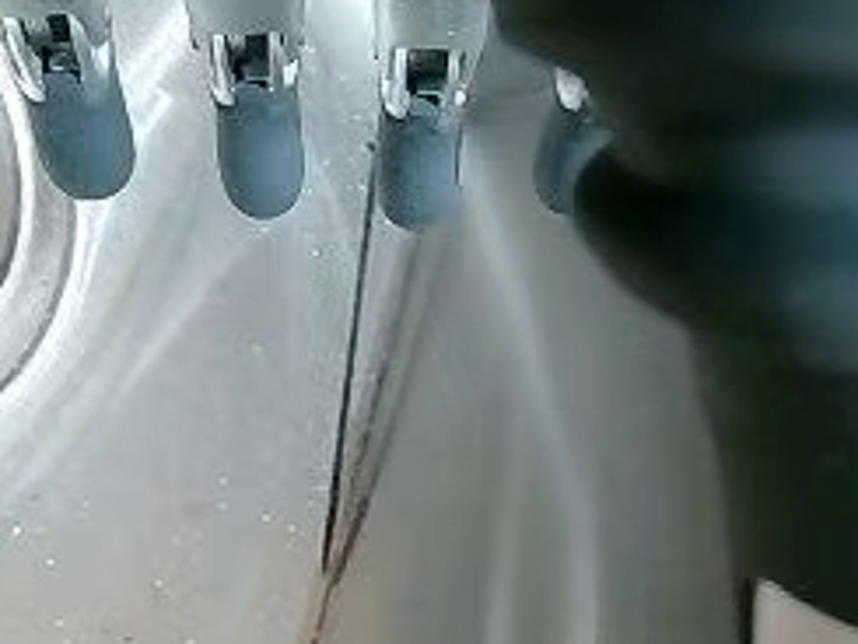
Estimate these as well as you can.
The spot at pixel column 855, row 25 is 21.3 cm above the work surface.
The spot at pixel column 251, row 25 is 13.3 cm above the work surface.
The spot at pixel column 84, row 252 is 0.0 cm above the work surface.
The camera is 21.7 cm above the work surface.
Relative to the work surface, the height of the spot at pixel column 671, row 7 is 20.5 cm.
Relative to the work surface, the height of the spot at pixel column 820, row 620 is 20.4 cm.
